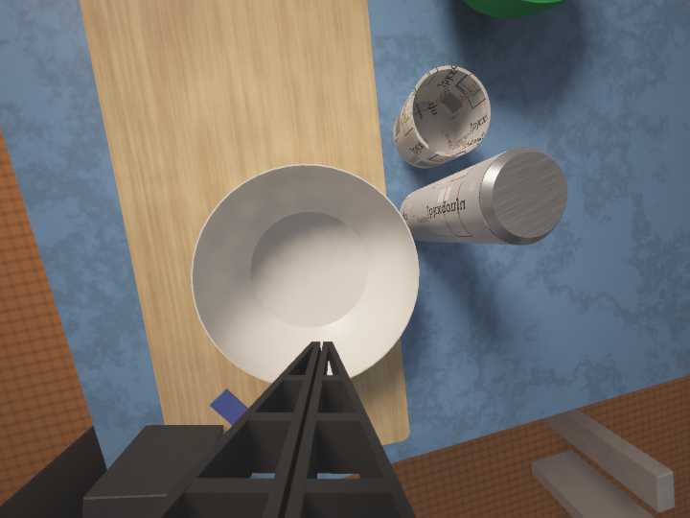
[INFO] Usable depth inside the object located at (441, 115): 45 mm
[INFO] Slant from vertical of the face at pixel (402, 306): 13 degrees
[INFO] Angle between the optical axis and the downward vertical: 9 degrees
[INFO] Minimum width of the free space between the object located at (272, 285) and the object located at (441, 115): 55 mm
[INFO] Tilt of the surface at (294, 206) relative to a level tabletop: 40 degrees
